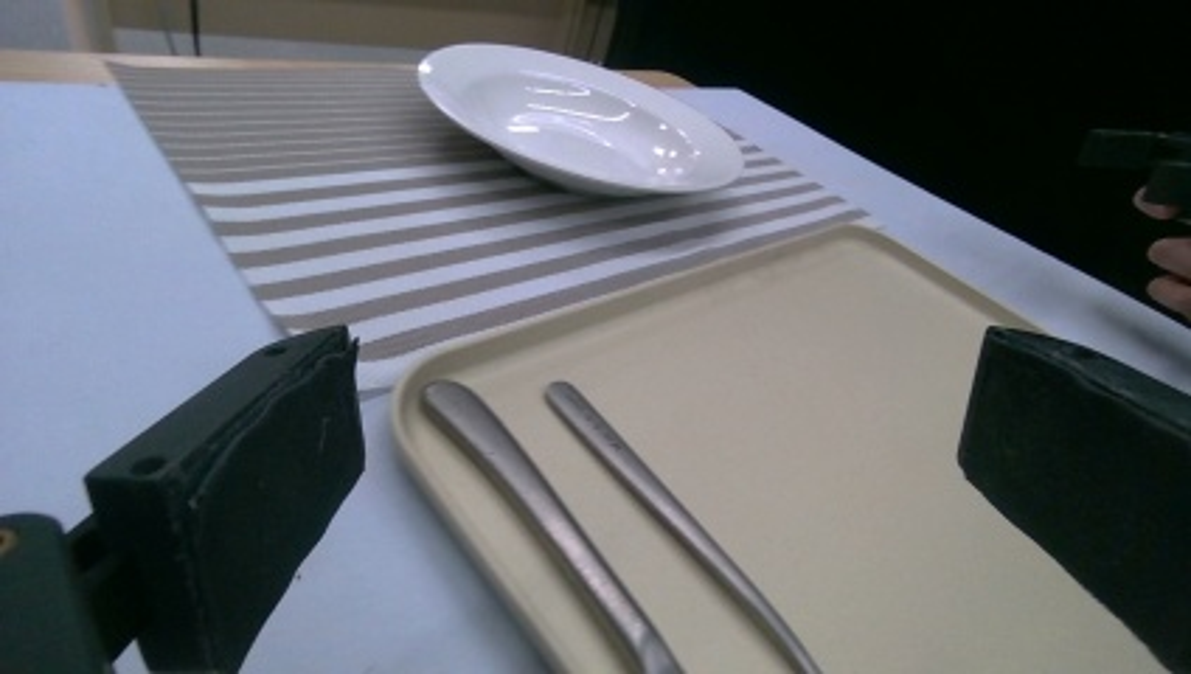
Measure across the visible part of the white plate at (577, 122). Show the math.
Physical span ≈ 20.3 cm
Edges: (421, 62), (726, 184)
Span in the image = √((726 − 421)² + (184 − 62)²) = 328 px
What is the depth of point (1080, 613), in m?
0.220
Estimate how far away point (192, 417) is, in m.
0.064
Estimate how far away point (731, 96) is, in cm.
66.8
